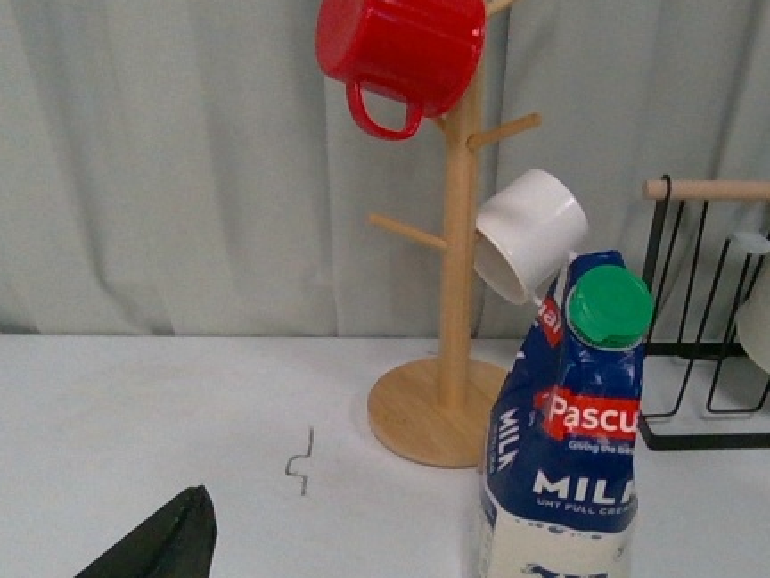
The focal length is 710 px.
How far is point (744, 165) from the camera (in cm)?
53.5
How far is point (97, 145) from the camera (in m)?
0.517
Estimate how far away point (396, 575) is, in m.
0.407
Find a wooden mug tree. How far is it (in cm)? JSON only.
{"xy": [430, 405], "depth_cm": 52.6}
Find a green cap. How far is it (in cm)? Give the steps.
Location: (612, 305)
Edges: (575, 289), (648, 326)
Size in the image = √((648 - 575)² + (326 - 289)²) = 82 px
True size ≈ 3.0 cm
Distance = focal length × true size / size in the image = 710 × 3.0 / 82 = 26.0 cm
